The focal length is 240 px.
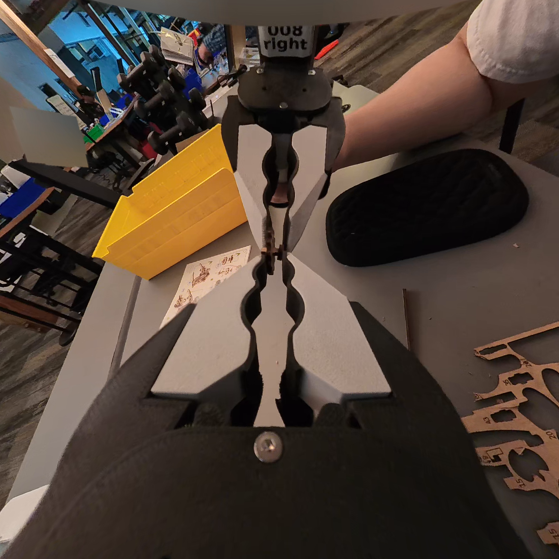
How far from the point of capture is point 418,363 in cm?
7.3

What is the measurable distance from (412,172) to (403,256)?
0.362 ft

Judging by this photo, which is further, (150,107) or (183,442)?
(150,107)

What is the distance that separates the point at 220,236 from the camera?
0.44 m

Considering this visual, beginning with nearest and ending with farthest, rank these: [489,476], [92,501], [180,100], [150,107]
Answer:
[92,501] → [489,476] → [150,107] → [180,100]

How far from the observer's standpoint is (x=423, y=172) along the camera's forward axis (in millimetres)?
276

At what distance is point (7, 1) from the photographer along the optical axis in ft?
12.60

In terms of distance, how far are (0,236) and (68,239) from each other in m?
2.81

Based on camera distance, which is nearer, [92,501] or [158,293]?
[92,501]

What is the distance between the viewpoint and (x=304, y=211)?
0.16 m

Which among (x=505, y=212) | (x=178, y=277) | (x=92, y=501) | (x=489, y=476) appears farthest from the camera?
(x=178, y=277)

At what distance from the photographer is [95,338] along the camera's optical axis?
0.46m

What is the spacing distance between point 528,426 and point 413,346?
75 mm

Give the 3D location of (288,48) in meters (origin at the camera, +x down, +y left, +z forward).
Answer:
(-0.173, -0.007, 0.181)

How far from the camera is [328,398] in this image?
6.5cm

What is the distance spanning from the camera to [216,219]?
0.41 metres

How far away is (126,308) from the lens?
46.9 centimetres

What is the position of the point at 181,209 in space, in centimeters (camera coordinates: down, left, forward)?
(-11.1, 15.4, 37.9)

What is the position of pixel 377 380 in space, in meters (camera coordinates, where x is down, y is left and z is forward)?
(0.028, -0.027, 0.068)

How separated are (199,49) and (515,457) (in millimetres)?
2171

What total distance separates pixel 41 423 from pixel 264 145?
0.55 m

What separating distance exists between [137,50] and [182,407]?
7.21 meters

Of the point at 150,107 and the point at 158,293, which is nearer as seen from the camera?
the point at 158,293
